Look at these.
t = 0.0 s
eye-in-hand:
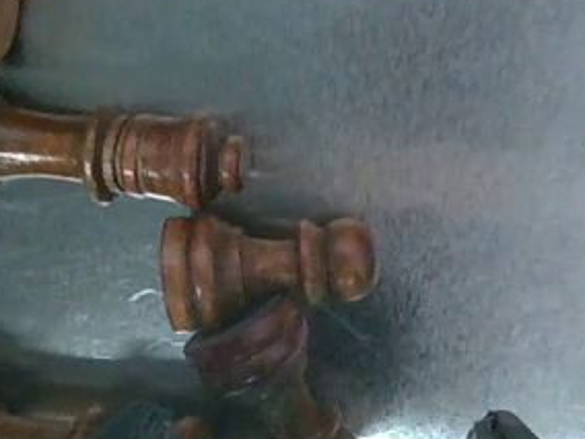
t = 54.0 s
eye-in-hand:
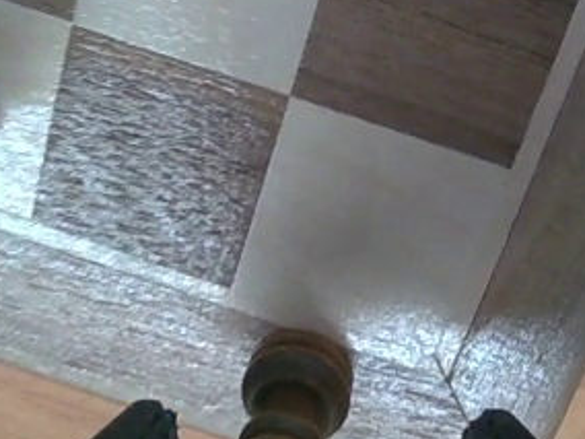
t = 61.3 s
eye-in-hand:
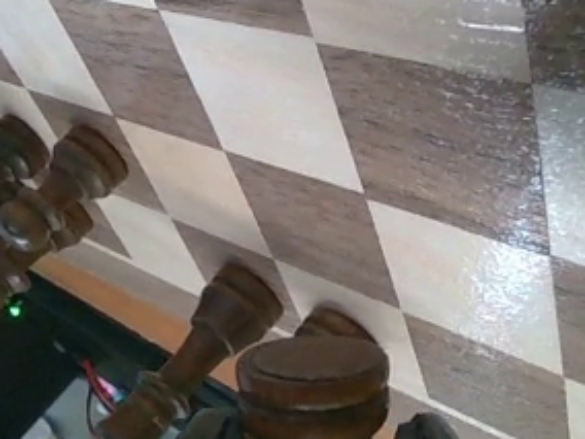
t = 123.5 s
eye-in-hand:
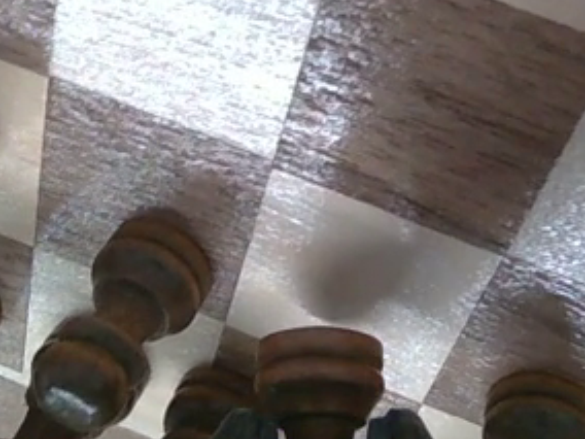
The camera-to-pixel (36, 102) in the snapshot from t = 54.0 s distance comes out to 4.4 inches.
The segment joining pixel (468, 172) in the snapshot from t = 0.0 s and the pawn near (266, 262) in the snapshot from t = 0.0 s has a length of 1.2 inches.
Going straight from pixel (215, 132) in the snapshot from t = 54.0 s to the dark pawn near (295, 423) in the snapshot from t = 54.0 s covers 1.5 inches.
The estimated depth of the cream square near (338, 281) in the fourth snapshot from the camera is 4.3 inches.
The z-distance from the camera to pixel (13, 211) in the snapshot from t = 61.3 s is 6.5 inches.
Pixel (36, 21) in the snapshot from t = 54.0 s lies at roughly 4.2 inches from the camera.
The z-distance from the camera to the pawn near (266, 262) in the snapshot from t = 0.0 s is 4.2 inches.
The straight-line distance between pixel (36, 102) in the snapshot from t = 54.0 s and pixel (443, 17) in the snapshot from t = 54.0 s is 2.2 inches.
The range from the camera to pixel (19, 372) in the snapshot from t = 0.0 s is 4.9 inches.
